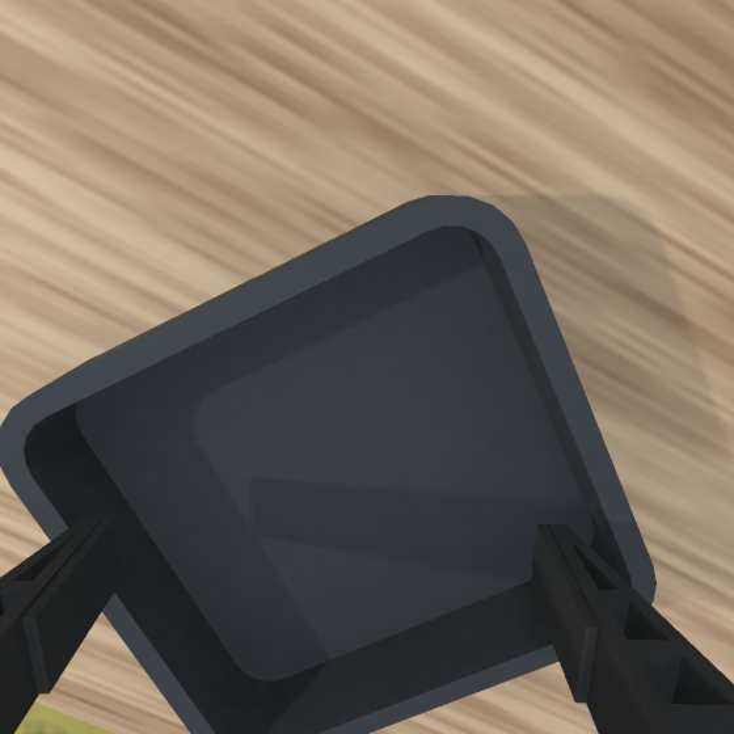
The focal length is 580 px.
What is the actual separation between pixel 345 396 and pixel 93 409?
0.213 feet

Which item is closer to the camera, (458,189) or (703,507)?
(458,189)

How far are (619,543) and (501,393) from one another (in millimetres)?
44

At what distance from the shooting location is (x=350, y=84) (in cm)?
13.1

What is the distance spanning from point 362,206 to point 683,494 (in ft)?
0.38

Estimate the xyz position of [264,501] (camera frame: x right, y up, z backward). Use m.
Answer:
(-0.028, -0.036, -0.157)

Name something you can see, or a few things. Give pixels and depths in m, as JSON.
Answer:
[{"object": "tray", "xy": [336, 477], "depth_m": 0.155}]

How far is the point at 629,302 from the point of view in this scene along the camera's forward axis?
0.14 m

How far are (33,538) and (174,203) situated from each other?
0.10 meters

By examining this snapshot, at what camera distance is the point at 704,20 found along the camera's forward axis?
5.01 inches

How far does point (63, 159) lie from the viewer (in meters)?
0.14

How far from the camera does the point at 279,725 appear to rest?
15.8 cm

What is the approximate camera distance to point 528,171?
136 mm

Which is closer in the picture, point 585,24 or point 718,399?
point 585,24

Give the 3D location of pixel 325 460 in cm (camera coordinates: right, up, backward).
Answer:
(-1.1, -2.5, -15.4)

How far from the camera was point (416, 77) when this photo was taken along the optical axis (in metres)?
0.13

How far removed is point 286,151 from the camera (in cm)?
13.5
